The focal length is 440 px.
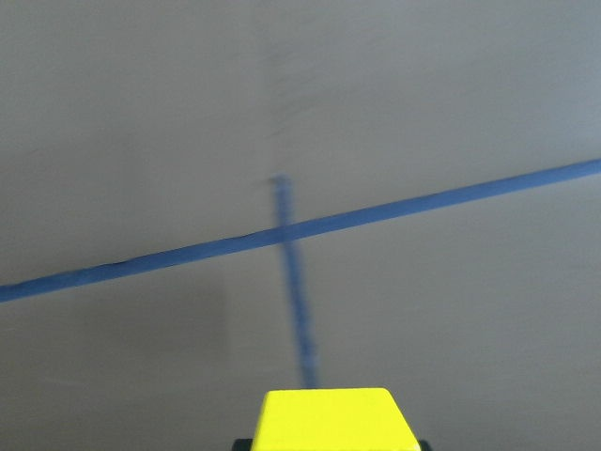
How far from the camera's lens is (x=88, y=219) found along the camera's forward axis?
0.949 feet

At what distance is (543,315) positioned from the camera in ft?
1.077

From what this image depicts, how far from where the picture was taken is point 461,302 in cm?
32.0

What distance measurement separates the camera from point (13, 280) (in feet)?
0.929

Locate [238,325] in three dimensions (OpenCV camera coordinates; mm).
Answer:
(-42, 66, 298)

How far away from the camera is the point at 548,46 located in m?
0.337

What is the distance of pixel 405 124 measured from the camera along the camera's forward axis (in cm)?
31.9

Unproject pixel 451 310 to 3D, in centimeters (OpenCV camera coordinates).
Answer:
(11.0, 6.0, 31.9)

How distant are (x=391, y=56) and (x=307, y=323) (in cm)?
20.1

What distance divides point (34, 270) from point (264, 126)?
180 mm

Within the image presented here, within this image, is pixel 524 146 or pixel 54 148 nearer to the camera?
pixel 54 148

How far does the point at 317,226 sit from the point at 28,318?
200 mm

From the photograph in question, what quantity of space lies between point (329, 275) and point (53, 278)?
0.599 feet

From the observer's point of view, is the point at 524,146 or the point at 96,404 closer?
the point at 96,404

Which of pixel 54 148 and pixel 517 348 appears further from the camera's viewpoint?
pixel 517 348

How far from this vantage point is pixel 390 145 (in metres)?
0.317

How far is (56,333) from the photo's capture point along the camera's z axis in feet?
0.938

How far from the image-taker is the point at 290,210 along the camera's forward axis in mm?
304

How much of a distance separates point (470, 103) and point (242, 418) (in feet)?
0.915

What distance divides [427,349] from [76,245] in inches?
9.96

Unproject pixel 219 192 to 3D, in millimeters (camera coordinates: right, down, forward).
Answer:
(-56, -25, 299)
